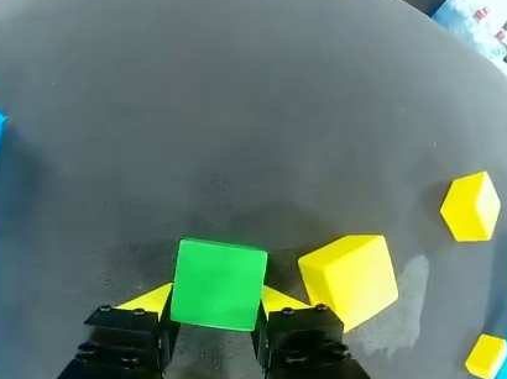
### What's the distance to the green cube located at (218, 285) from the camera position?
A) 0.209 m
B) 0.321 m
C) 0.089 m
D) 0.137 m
C) 0.089 m

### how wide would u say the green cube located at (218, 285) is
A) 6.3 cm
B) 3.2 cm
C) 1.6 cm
B) 3.2 cm

